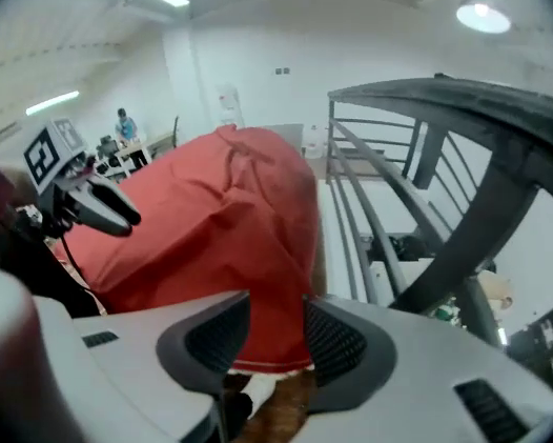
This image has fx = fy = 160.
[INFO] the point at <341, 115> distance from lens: 7.0 feet
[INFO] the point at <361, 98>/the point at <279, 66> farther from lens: the point at <279, 66>
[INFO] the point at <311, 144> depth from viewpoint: 7.7 feet
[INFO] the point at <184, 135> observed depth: 8.8 feet
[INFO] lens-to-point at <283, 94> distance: 6.9 feet
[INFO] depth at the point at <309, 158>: 8.1 feet
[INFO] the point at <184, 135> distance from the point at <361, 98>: 11.1 feet
